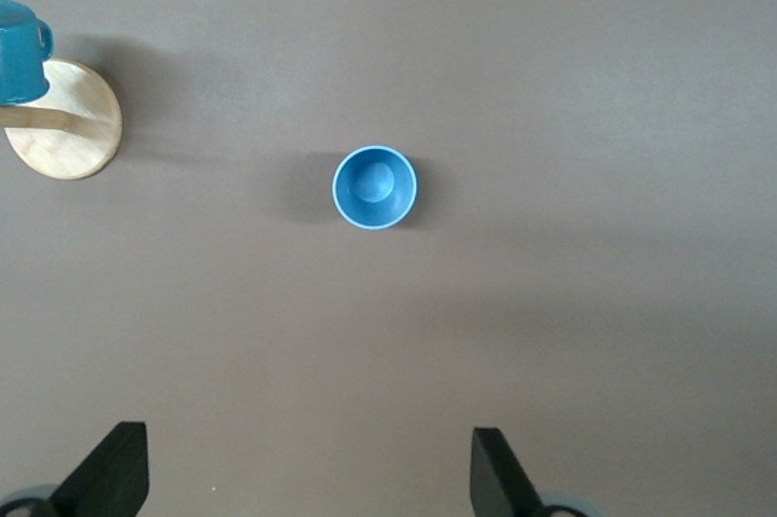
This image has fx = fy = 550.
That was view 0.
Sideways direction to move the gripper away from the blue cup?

right

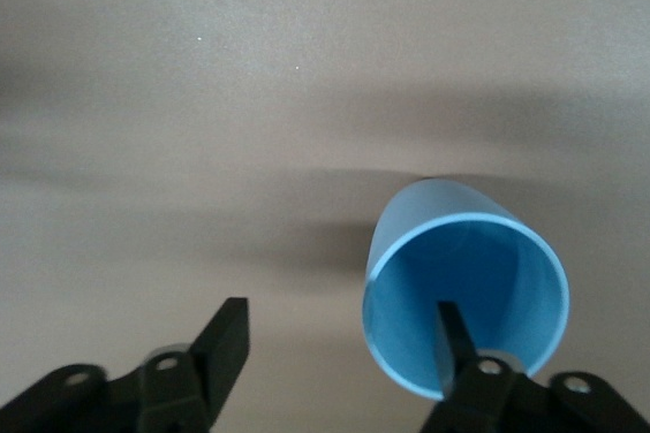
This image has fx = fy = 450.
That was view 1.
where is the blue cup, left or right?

right

